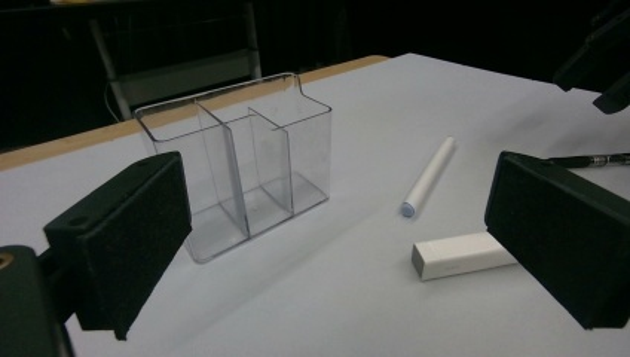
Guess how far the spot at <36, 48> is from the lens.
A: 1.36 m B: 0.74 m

A

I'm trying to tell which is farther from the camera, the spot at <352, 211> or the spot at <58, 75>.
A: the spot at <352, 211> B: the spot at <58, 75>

B

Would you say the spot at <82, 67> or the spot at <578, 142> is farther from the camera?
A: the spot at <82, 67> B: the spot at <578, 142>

A

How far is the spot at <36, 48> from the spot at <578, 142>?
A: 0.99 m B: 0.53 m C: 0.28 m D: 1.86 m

D

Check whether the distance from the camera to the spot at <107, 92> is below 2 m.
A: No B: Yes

B

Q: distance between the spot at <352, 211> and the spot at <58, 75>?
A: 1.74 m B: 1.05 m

A

